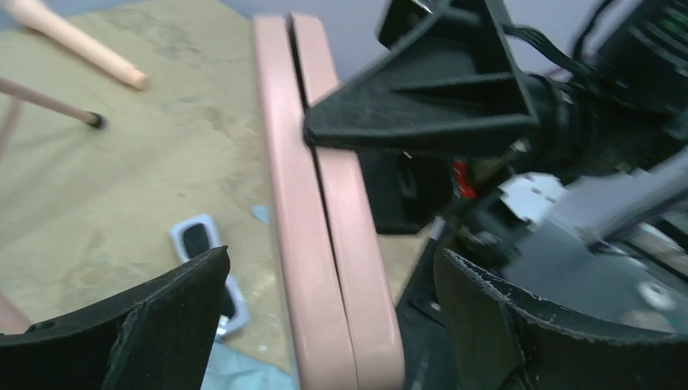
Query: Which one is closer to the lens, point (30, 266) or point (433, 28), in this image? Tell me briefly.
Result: Point (433, 28) sits closer.
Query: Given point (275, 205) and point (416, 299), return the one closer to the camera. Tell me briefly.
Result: Closer: point (275, 205)
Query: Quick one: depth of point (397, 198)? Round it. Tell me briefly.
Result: I'd estimate 21 cm.
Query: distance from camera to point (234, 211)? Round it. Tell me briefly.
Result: The camera is 47 cm from point (234, 211).
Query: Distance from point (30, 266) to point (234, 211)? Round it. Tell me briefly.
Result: Around 21 cm, point to point.
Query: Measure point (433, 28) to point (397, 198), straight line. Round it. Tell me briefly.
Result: My estimate is 10 cm.
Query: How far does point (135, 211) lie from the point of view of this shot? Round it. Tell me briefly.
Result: Somewhere near 42 cm.
